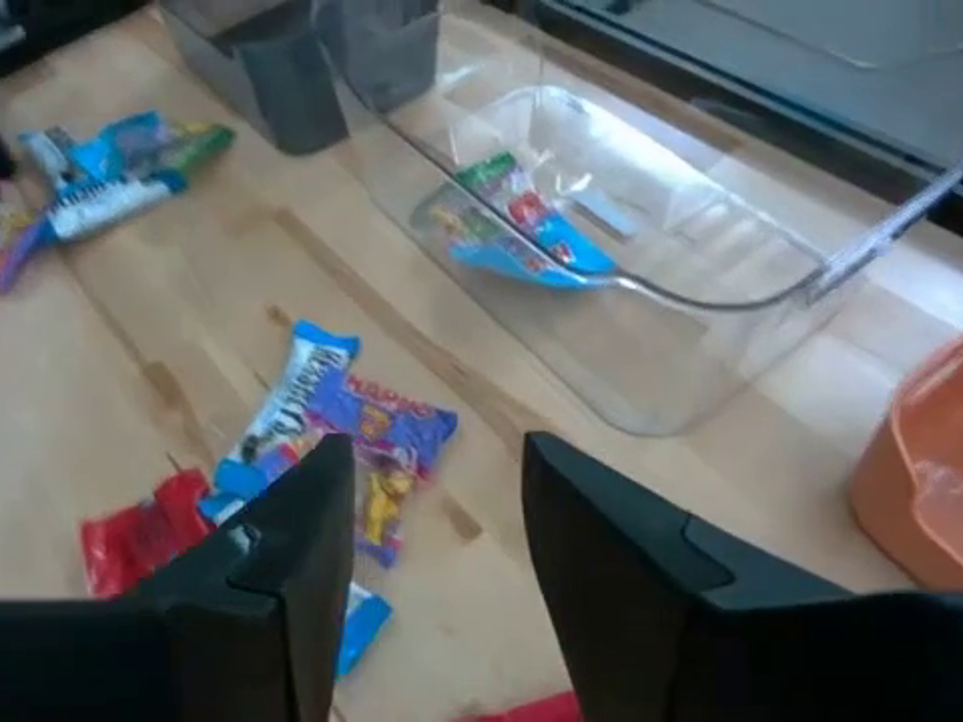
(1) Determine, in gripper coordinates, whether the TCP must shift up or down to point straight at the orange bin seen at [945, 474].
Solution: down
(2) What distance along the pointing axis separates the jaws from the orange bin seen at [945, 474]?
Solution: about 0.120 m
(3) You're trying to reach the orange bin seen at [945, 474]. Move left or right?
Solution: right
